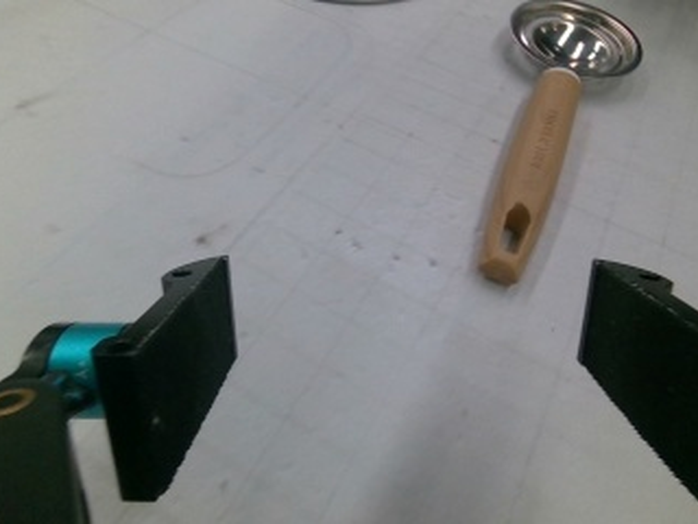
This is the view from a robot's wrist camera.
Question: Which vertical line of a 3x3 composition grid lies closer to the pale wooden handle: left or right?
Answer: right

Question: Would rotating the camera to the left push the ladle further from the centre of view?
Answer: yes

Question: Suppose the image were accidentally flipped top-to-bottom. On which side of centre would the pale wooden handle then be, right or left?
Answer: right

